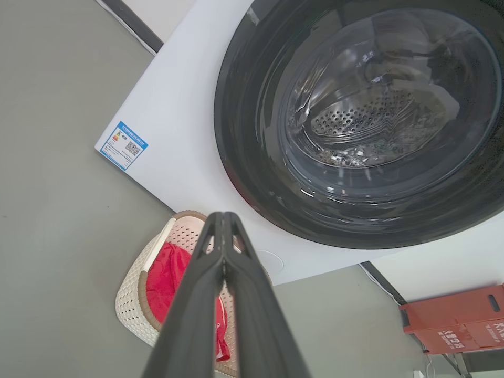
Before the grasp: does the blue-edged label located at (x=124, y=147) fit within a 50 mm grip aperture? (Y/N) N
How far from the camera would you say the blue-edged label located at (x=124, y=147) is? Roughly 55.0 cm
